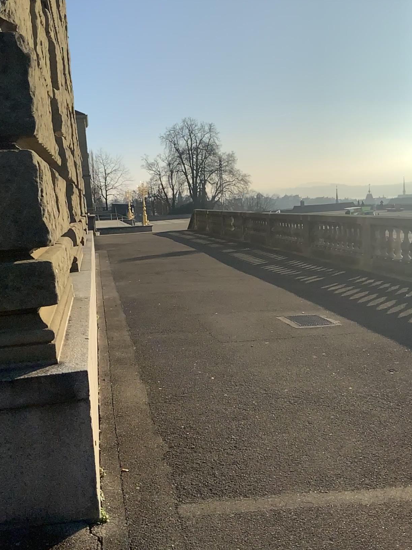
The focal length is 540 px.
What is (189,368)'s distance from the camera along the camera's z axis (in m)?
4.54

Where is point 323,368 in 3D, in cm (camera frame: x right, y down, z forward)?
(98, 77, 448)

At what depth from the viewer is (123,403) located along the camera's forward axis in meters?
3.99

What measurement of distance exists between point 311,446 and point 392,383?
124 centimetres

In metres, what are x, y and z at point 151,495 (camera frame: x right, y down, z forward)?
(-0.28, 1.13, 2.77)

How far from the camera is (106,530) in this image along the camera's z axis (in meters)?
2.49

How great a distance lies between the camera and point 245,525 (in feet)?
8.21

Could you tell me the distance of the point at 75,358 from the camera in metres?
2.66

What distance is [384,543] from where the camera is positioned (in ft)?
7.74

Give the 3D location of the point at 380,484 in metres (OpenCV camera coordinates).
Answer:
(0.91, 1.10, 2.84)

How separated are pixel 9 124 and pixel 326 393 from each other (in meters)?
2.85

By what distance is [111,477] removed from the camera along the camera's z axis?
3.08 metres

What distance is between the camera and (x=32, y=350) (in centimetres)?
252

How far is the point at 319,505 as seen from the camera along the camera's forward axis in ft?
8.70

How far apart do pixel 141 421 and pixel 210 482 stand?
0.94m

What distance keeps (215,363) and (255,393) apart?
2.30 ft
